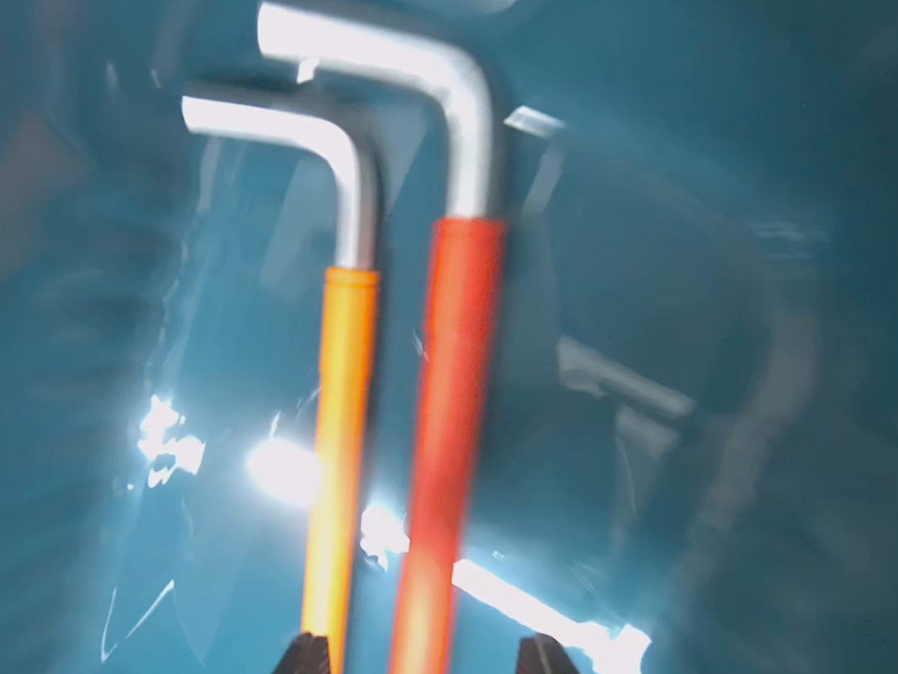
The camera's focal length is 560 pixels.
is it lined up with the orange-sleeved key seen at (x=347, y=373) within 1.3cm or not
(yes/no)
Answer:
No.
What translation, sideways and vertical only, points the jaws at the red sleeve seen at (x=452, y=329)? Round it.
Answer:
Along its own axes, the gripper should go toward the red sleeve seen at (x=452, y=329) by 0cm right and 4cm up.
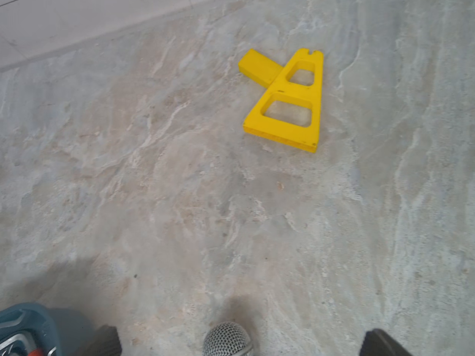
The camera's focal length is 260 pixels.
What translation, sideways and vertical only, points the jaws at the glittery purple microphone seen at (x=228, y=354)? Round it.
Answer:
Along its own axes, the gripper should go toward the glittery purple microphone seen at (x=228, y=354) by 1cm left and 14cm down.
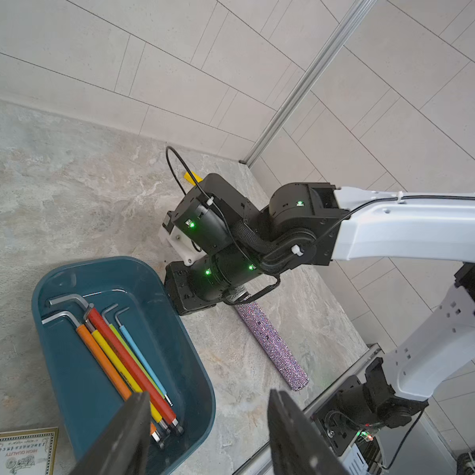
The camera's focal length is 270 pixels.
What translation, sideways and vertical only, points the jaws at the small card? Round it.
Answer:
Along its own axes, the gripper should go toward the small card by 18cm left and 18cm down.
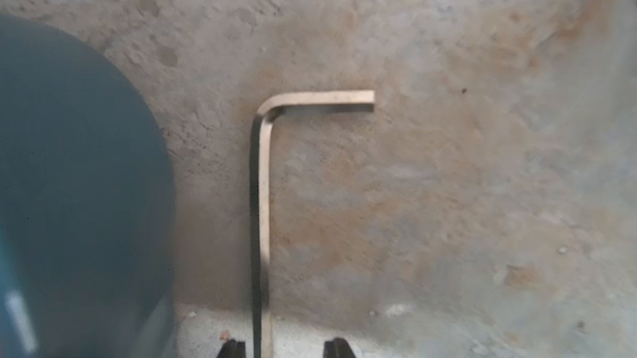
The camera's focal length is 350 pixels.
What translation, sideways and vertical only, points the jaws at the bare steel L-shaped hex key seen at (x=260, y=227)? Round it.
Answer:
Along its own axes, the gripper should go toward the bare steel L-shaped hex key seen at (x=260, y=227) by 1cm left and 2cm up.
